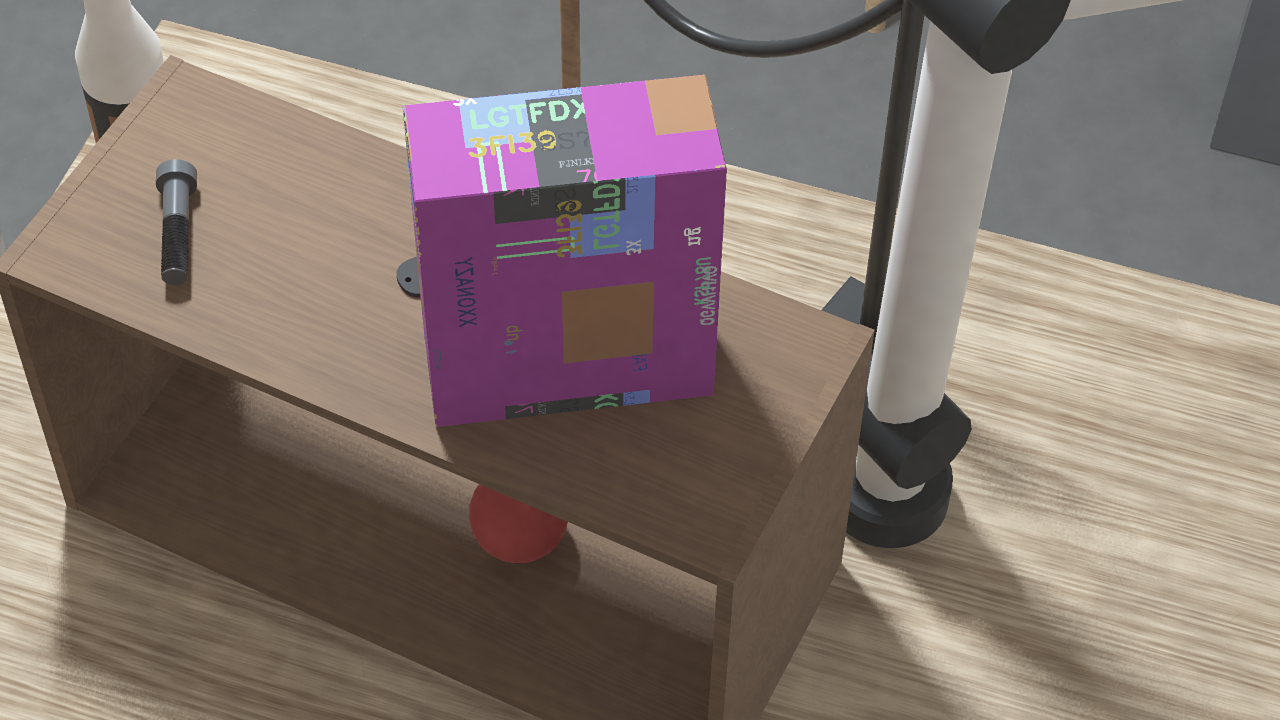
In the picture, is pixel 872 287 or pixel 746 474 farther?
pixel 872 287

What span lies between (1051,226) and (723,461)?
66.16 inches

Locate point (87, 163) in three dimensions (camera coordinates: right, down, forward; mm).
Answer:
(-341, -121, 1552)

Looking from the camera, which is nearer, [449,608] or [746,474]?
[746,474]

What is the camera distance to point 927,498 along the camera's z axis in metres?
1.678

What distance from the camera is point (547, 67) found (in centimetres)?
317.6

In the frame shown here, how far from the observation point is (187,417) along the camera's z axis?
1742 millimetres

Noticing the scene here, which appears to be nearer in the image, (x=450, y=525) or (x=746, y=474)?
(x=746, y=474)

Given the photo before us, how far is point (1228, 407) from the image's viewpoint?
1.769 meters

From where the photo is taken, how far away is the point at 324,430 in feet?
5.698

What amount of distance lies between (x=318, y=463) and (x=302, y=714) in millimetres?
189

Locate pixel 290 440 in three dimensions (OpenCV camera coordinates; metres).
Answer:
(-0.241, 0.055, 1.731)

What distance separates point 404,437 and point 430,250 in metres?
0.161

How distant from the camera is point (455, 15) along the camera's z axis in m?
3.229

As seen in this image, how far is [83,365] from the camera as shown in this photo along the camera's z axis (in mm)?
1635

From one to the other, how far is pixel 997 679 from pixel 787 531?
250 millimetres

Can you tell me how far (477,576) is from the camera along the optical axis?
65.65 inches
